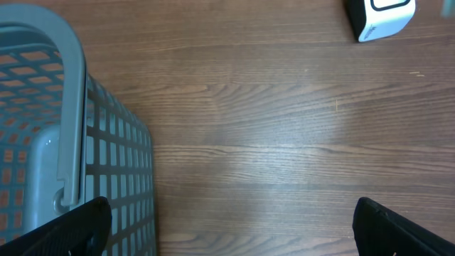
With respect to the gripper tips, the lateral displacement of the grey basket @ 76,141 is 4.3 in left.
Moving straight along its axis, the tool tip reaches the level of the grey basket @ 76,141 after 3.0 in.
